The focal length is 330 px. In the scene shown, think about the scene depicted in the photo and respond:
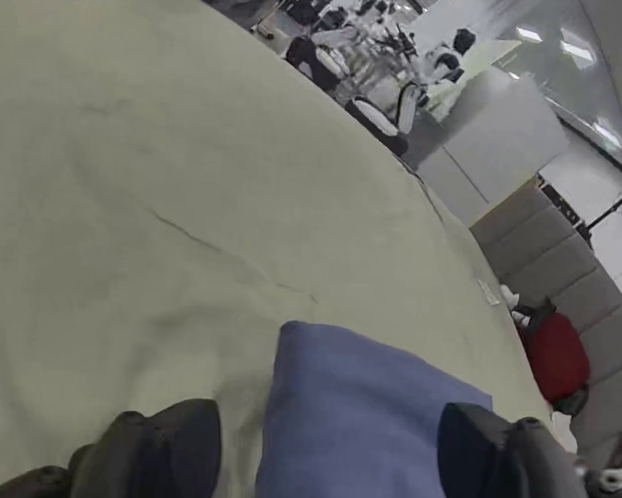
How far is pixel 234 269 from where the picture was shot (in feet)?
0.733

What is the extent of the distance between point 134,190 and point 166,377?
0.413 feet

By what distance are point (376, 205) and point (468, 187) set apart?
10.346 feet

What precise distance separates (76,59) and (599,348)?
1.221m

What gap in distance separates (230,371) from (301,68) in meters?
3.685

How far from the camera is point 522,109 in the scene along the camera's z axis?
102.48 inches

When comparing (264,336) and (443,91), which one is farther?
(443,91)

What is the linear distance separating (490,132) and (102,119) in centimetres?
341.4

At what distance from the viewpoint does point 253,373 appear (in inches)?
7.07

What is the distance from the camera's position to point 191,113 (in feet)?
1.020

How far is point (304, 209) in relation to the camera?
35.1 centimetres

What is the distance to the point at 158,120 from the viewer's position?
267 mm

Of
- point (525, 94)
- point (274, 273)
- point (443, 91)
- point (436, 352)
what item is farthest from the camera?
point (443, 91)

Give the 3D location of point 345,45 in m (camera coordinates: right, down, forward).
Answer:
(0.363, -2.338, 3.315)

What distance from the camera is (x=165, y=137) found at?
0.847ft

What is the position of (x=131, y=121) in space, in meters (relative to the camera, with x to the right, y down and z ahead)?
(-0.151, -0.108, 0.239)

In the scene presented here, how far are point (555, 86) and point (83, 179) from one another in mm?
9009

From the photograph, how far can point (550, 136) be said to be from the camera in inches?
106.38

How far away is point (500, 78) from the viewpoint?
2.771 meters

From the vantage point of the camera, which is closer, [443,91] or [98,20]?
[98,20]

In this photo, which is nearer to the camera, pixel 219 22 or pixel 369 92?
pixel 219 22

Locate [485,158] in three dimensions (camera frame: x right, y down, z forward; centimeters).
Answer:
(177.9, -95.3, 299.0)

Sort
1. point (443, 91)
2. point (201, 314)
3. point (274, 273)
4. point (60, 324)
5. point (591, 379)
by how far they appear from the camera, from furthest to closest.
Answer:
point (443, 91) → point (591, 379) → point (274, 273) → point (201, 314) → point (60, 324)
